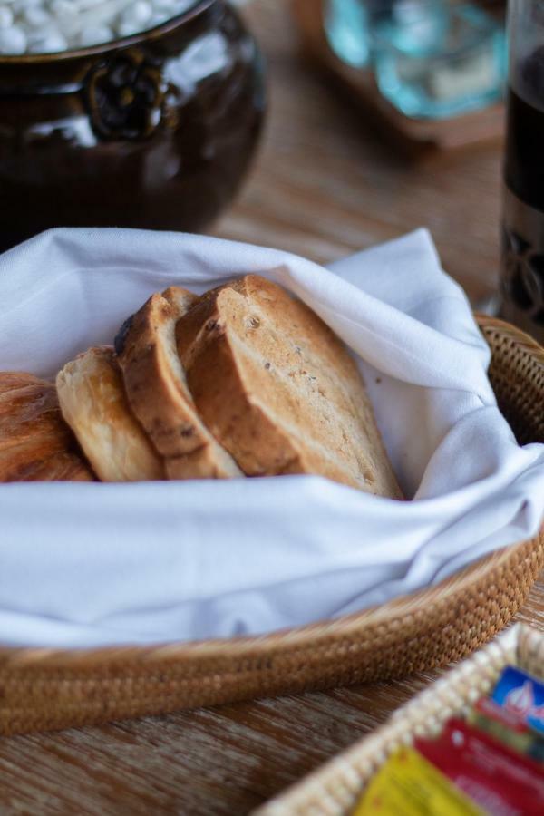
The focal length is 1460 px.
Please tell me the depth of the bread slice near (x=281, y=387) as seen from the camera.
556mm.
